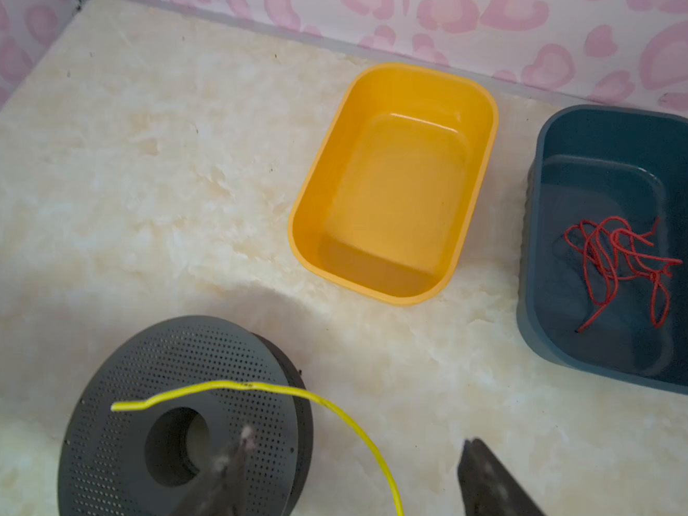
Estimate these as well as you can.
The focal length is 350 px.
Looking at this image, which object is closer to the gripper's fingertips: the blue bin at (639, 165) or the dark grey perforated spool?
dark grey perforated spool

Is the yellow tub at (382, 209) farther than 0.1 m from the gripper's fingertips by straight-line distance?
Yes.

